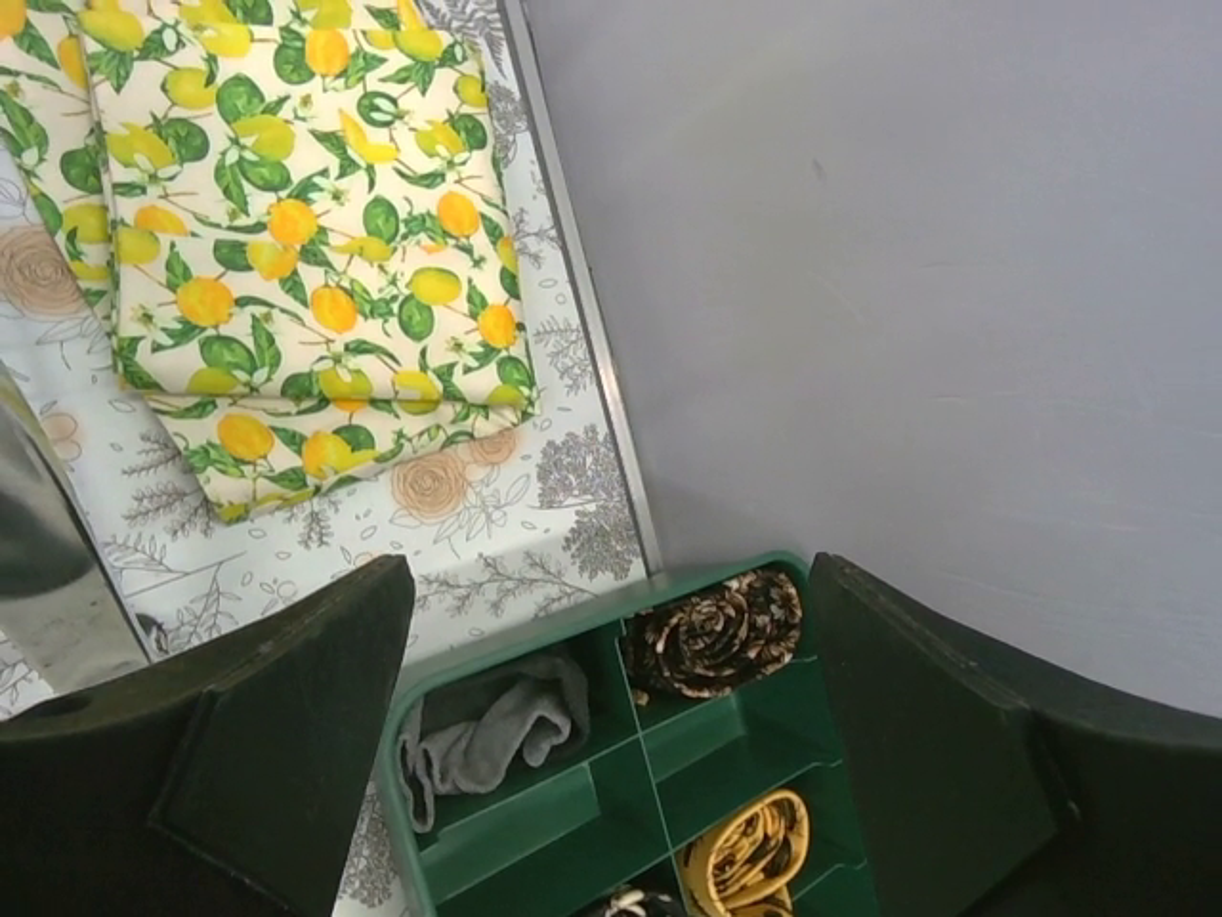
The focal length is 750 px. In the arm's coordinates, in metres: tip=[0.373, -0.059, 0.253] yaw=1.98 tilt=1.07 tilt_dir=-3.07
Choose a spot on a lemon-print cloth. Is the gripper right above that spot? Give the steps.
Lemon-print cloth: at (264, 449)
Where the gripper would land: (345, 553)
Offset right in the picture ≈ -0.041 m
Offset up in the picture ≈ 0.045 m
Picture right, in the arm's axes = (cos(yaw), sin(yaw)) = (cos(1.98), sin(1.98)) = (-0.398, 0.917)
Picture up, in the arm's axes = (-sin(yaw), cos(yaw)) = (-0.917, -0.398)
Move = offset right · picture right + offset up · picture up = -0.041 · (-0.398, 0.917) + 0.045 · (-0.917, -0.398) = (-0.025, -0.056) m
Target = tip + move = (0.373, -0.059) + (-0.025, -0.056) = (0.348, -0.115) m
Distance to move = √((-0.025)² + (-0.056)²) = 0.061 m
Lined up (within 0.02 m)? 0.061 ≥ 0.02, so no
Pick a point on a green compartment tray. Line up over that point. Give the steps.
Green compartment tray: at (604, 816)
Where the gripper would land: (345, 553)
Offset right in the picture ≈ 0.138 m
Offset up in the picture ≈ -0.142 m
Picture right, in the arm's axes = (cos(yaw), sin(yaw)) = (cos(1.98), sin(1.98)) = (-0.398, 0.917)
Picture up, in the arm's axes = (-sin(yaw), cos(yaw)) = (-0.917, -0.398)
Move = offset right · picture right + offset up · picture up = 0.138 · (-0.398, 0.917) + (-0.142) · (-0.917, -0.398) = (0.075, 0.183) m
Target = tip + move = (0.373, -0.059) + (0.075, 0.183) = (0.448, 0.124) m
Distance to move = √(0.075² + 0.183²) = 0.198 m
Lined up before the move (within 0.02 m)? 0.198 ≥ 0.02, so no
